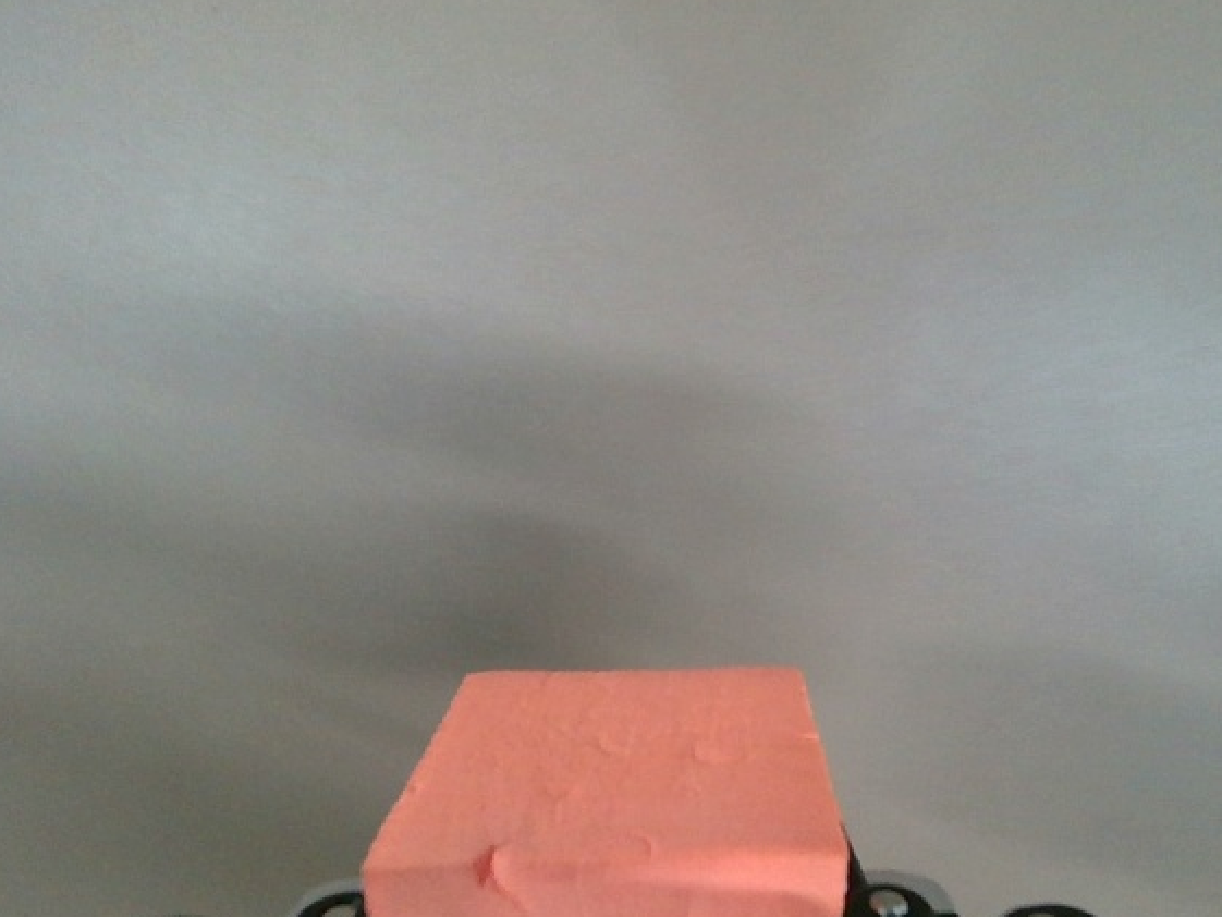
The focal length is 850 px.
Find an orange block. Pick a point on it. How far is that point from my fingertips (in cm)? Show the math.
Where the fingertips would meet: at (636, 822), depth ≈ 16.4 cm
Orange block: at (606, 854), depth ≈ 10.0 cm
Ahead = object depth − fingertip depth = 10.0 − 16.4 = -6.4 cm
Right of the fingertips ≈ 0.1 cm
Down from the fingertips ≈ -1.9 cm
Total distance = √(ahead² + right² + down²) = √((-6.4)² + 0.1² + (-1.9)²) = 6.7 cm
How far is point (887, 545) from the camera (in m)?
0.313
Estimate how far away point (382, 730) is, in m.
0.350
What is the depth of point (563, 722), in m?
0.127
